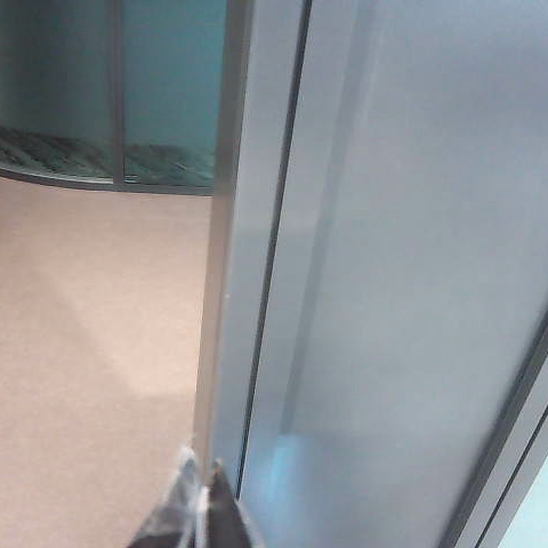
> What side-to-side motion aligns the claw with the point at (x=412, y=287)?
Right by 0.12 meters.
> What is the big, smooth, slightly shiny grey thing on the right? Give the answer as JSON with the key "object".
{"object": "flat grey panel"}
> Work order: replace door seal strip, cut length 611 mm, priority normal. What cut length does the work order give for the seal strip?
The cut length is 611 mm.
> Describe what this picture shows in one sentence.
A gripper at the bottom of the view points toward a smooth grey panel with a frame, with a pinkish-beige floor and teal-tinted panes to the left.
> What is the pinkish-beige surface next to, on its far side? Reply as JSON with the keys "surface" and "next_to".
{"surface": "pinkish-beige floor", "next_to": "teal-tinted panes with a dark frame"}
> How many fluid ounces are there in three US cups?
Three US cups are 24 US fluid ounces.
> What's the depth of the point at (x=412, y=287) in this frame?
Approx. 0.36 meters.
